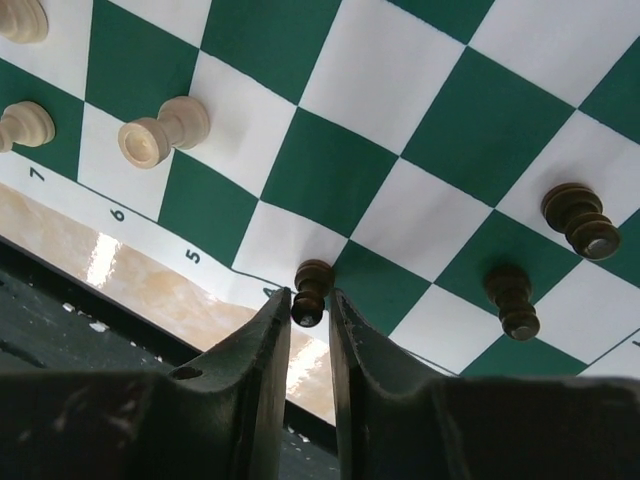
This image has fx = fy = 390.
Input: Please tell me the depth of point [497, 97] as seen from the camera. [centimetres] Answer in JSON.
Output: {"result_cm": 11.5}
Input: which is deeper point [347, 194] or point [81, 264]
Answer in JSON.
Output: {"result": "point [81, 264]"}
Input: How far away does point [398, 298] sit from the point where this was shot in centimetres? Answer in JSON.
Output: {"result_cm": 16.0}
